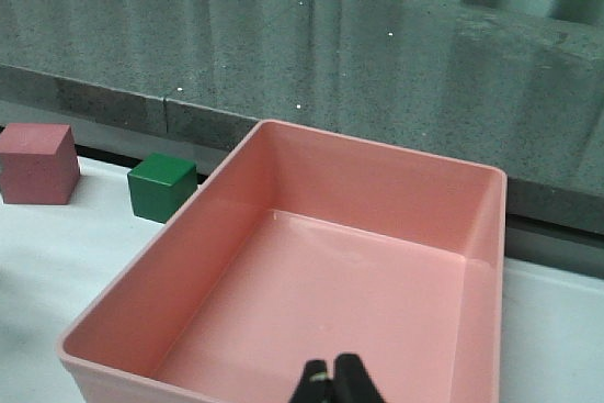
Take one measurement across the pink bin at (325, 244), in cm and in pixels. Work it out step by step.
Physical size ≈ 25.4 cm
Edge pixels: (99, 296), (499, 311)
Size in the image = √((499 - 99)² + (311 - 296)²) = 400 px
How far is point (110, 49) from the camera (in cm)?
63.6
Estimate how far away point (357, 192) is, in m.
0.545
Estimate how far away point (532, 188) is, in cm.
51.4
